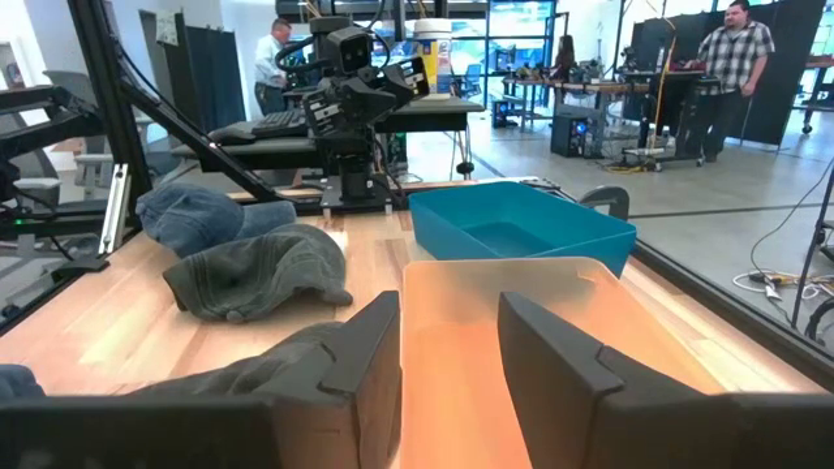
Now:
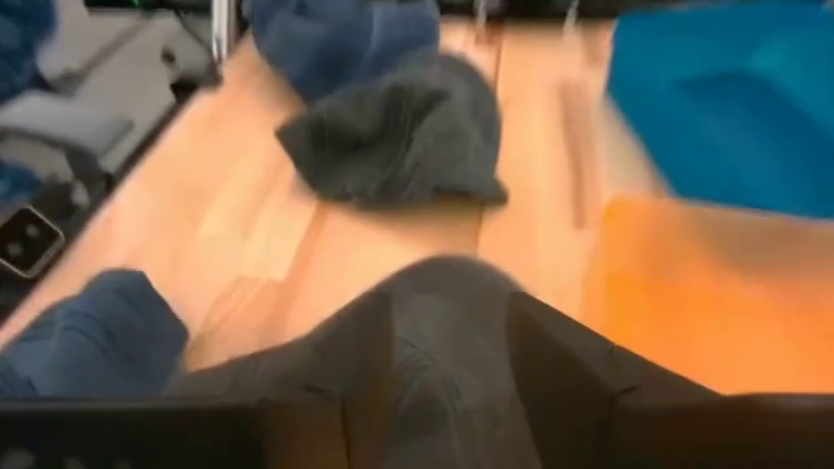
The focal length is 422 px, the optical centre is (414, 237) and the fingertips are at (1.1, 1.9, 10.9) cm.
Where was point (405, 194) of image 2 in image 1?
[272, 299]
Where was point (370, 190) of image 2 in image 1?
[245, 304]
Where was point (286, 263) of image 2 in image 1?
[168, 367]
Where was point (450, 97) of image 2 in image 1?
[304, 239]
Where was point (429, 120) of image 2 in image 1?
[288, 252]
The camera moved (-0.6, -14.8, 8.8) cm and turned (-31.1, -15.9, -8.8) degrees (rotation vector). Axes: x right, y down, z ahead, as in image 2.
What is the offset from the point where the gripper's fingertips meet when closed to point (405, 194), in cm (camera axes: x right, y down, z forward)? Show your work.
In image 1: (272, 299)
Lens distortion: small
Corrected for the turn = (272, 299) rotated by (31.1, 15.9, 8.8) degrees = (401, 48)
Parallax in y = 48 - 194 = -146 px
Pixels from centre = 48 - 237 = -189 px
Depth = (focal length · move down - pixels from centre · move ahead) / parallax = (422 · (-14.8) - (-189) · 8.8) / (-146) = (-6245.6 - (-1663.2)) / (-146) = -4582.4 / (-146) = 31.4 cm
Right of the camera = (x - centre x) · depth / focal length = (405 - 414) · 31.4 / 422 = -0.7 cm
Down from the camera = (y - centre y) · depth / focal length = (194 - 237) · 31.4 / 422 = -3.2 cm
From the fingertips = (right, down, depth) - fingertips = (-0.7, -3.2, 31.4) - (1.1, 1.9, 10.9) = (-1.8, -5.1, 20.5) cm
Between the fingers? no
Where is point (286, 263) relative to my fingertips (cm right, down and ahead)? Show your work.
In image 1: (168, 367)
Lens distortion: small
Corrected for the turn = (168, 367) rotated by (31.1, 15.9, 8.8) degrees = (309, 103)
Parallax in y = 103 - 263 = -160 px
Pixels from centre = 103 - 237 = -134 px
Depth = (focal length · move down - pixels from centre · move ahead) / parallax = (422 · (-14.8) - (-134) · 8.8) / (-160) = (-6245.6 - (-1179.2)) / (-160) = -5066.4 / (-160) = 31.7 cm
Right of the camera = (x - centre x) · depth / focal length = (286 - 414) · 31.7 / 422 = -9.6 cm
Down from the camera = (y - centre y) · depth / focal length = (263 - 237) · 31.7 / 422 = 2.0 cm
From the fingertips = (right, down, depth) - fingertips = (-9.6, 2.0, 31.7) - (1.1, 1.9, 10.9) = (-10.7, 0.1, 20.8) cm
Between the fingers? no
